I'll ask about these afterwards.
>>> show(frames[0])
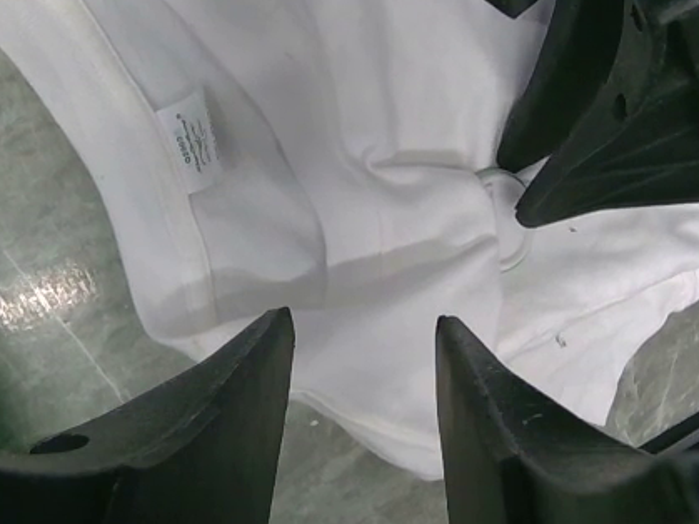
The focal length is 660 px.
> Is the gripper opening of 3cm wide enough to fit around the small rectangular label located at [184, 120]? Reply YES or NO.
YES
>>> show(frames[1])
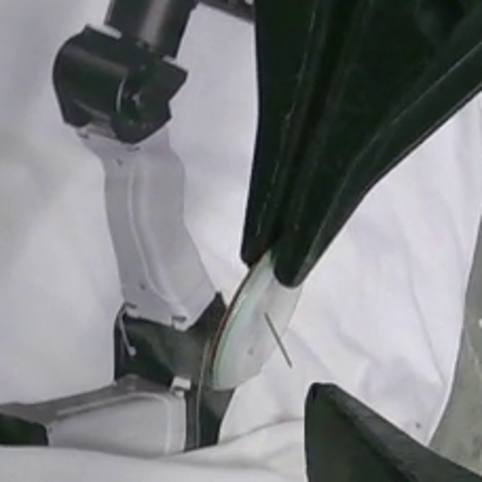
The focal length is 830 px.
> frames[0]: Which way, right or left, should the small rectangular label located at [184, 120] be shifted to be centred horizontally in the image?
right
